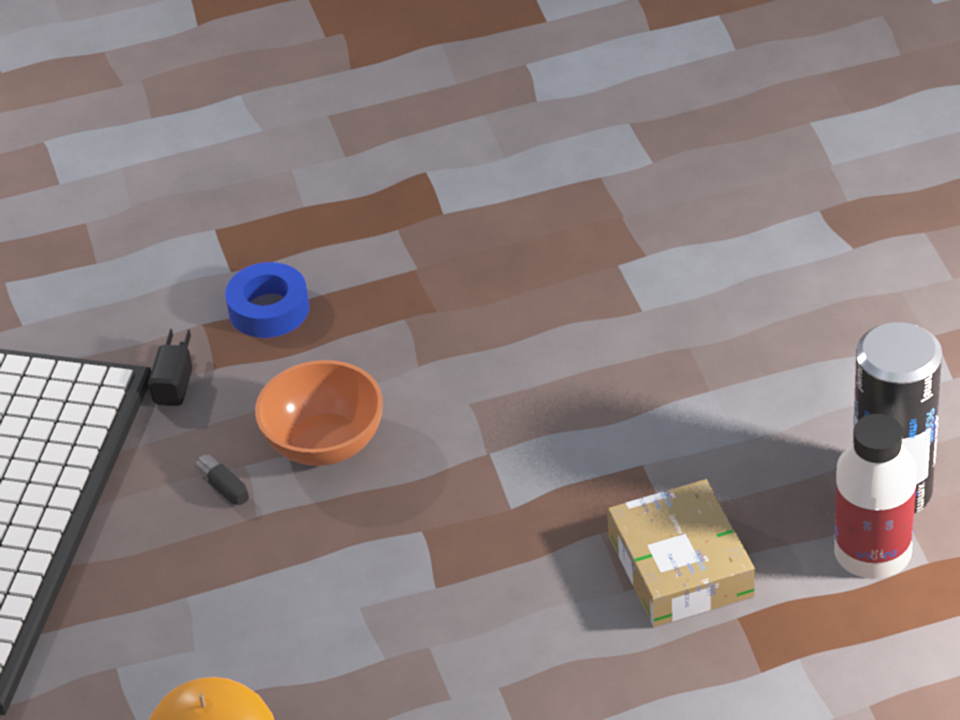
Does the width of the bowl at pixel <319, 411> exceed 0.06 m?
yes
Any idea how wide the bottle at pixel <875, 500> is? Answer in a sentence.
The bottle at pixel <875, 500> is approximately 0.05 m in width.
How far should the jaws open to grab the roll of tape at pixel <272, 314>? Answer in a sentence.
The roll of tape at pixel <272, 314> is approximately 0.06 m in width.
